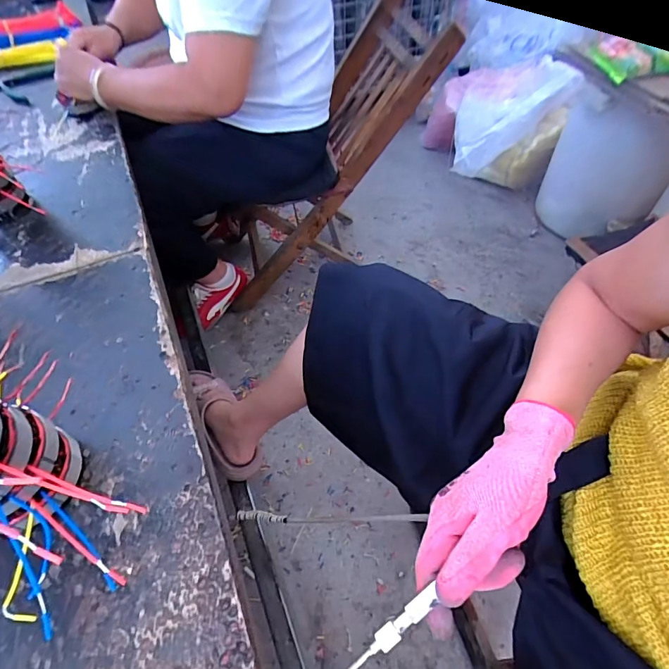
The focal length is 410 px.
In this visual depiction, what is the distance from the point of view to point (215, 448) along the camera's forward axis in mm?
720

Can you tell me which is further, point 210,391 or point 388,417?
point 210,391

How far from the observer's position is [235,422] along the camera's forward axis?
71.1 cm

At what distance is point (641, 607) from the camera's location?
0.299 meters

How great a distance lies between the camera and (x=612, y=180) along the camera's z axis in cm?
106.5

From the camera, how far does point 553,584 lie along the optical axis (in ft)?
1.133

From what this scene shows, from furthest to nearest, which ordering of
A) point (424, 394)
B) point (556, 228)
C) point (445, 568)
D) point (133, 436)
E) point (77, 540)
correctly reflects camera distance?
point (556, 228) → point (424, 394) → point (133, 436) → point (77, 540) → point (445, 568)

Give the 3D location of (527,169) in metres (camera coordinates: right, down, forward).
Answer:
(0.650, -0.557, 1.368)

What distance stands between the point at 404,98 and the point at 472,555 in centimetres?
85.0

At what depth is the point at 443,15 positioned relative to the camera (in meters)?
1.522

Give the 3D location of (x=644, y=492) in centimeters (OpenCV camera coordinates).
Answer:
(22.9, 11.7, 30.0)

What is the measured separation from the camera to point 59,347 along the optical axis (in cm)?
45.3

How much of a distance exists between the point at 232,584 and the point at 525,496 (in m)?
0.226

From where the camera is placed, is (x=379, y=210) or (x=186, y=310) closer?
(x=186, y=310)

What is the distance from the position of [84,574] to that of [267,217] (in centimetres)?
82.0

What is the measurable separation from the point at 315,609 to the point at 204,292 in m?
0.776

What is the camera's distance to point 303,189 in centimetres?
90.9

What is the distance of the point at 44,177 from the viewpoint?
0.650 meters

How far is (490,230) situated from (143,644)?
1.344 metres

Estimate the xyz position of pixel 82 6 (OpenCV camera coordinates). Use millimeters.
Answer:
(-868, -1131, 1399)

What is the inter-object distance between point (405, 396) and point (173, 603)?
12.26 inches

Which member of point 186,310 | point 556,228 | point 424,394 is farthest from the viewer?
point 556,228

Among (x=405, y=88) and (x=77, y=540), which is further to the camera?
(x=405, y=88)
